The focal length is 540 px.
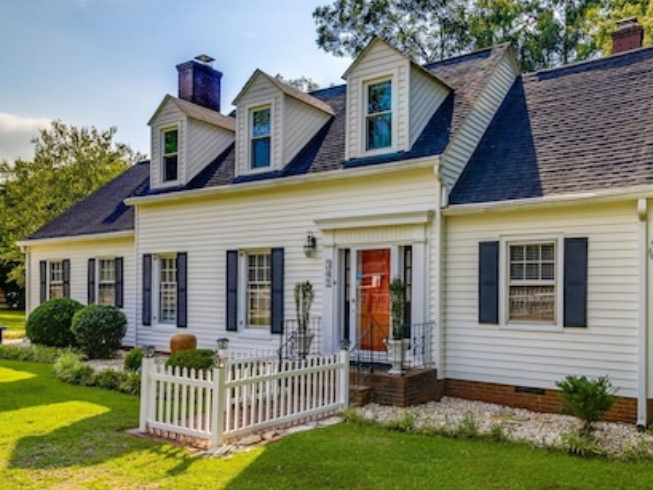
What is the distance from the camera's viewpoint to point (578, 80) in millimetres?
10583

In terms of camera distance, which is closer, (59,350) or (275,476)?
(275,476)

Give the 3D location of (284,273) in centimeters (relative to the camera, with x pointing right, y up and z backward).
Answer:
(-86, -61, -1162)

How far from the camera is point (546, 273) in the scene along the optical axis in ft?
27.8

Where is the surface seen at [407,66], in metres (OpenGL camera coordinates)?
(1.57, 3.42, -10.08)

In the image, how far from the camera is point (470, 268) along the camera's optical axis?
9.12 m

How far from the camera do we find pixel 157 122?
14438mm

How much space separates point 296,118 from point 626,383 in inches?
336

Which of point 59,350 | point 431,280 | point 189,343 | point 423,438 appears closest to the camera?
point 423,438

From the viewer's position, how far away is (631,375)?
7536 millimetres

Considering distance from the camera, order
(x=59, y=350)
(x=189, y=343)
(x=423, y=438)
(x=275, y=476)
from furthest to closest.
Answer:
1. (x=59, y=350)
2. (x=189, y=343)
3. (x=423, y=438)
4. (x=275, y=476)

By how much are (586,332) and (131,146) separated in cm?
3203

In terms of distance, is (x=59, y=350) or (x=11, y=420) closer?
(x=11, y=420)

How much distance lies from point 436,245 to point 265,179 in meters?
4.43

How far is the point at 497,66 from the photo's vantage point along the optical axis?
11.0m

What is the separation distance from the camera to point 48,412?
8596mm

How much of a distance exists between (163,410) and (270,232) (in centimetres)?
500

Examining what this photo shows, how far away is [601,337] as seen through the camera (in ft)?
25.6

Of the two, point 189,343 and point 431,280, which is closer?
point 431,280

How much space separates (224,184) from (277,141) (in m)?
1.79

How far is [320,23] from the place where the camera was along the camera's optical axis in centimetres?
2574

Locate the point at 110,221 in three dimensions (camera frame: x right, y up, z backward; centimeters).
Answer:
(-670, 77, -1738)

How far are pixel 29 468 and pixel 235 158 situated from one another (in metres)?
8.50
